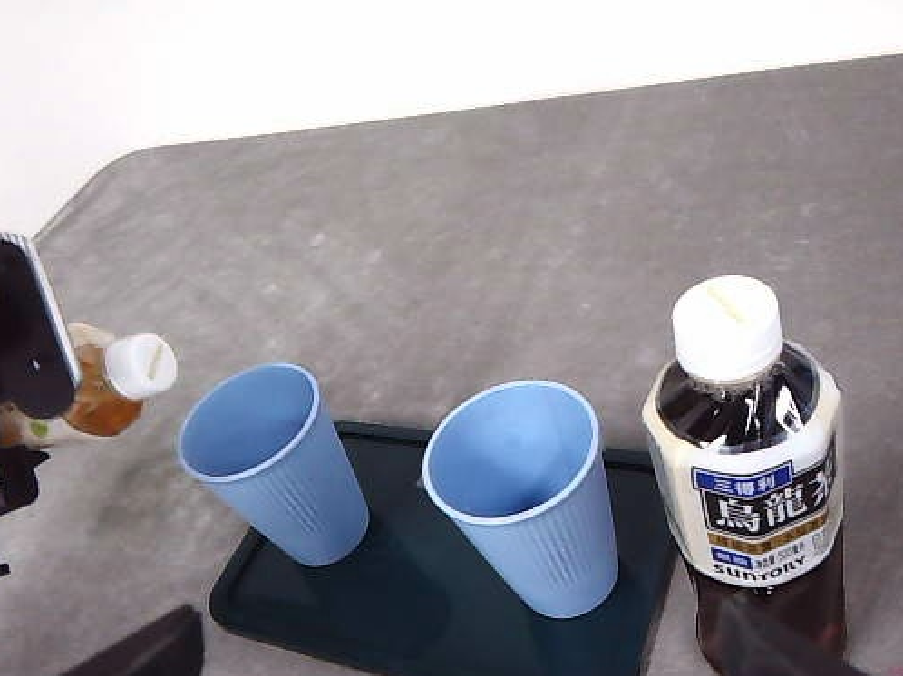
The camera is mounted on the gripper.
Carrying the blue cup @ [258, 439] to the bottle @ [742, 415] means a horizontal move to the right in the frame.
Toward the tray @ [416, 611], the bottle must move in the image in this vertical direction: down.
The bottle, as compared with the tray @ [416, 611], is found further to the right in the image.
Looking at the image, the blue cup is positioned relative to the tray @ [416, 611] in this vertical direction: up.
toward the tray @ [416, 611], the camera-relative depth direction for the bottle: farther
